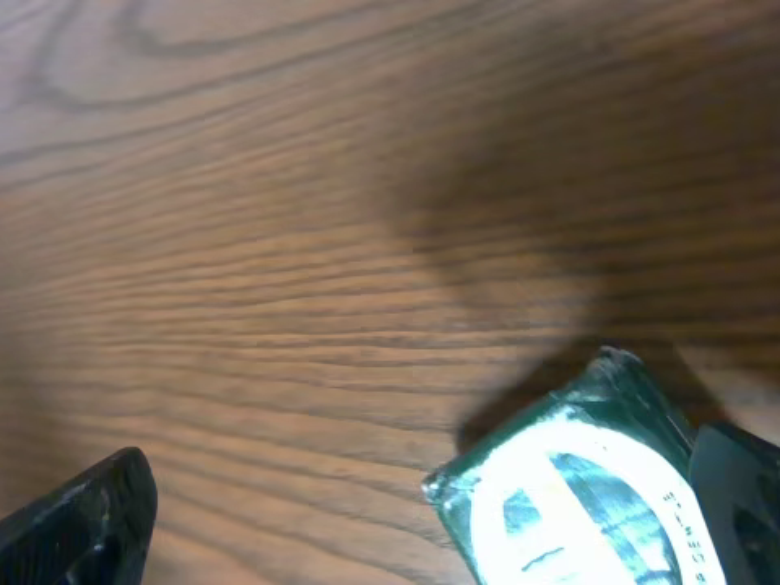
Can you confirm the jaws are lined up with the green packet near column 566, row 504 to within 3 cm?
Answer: no
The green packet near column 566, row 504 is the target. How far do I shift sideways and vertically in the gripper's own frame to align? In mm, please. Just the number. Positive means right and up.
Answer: 37, -25
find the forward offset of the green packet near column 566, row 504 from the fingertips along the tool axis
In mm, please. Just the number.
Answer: 18
